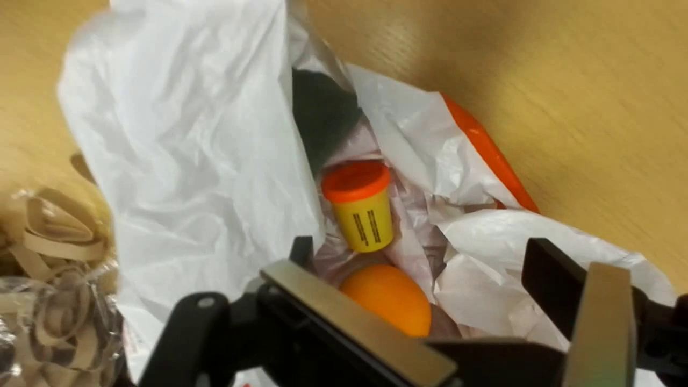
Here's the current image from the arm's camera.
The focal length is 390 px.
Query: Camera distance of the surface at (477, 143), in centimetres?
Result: 23.9 centimetres or so.
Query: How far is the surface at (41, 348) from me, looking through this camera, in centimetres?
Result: Close to 27.9 centimetres.
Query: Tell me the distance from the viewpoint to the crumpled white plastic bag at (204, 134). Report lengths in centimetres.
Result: It's about 19.1 centimetres away.
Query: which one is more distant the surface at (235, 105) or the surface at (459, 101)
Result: The surface at (459, 101) is farther.
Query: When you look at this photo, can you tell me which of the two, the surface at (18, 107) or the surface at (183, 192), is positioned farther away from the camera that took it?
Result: The surface at (18, 107), it's more distant.
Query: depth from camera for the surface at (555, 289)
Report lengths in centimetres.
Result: That's 13.9 centimetres.
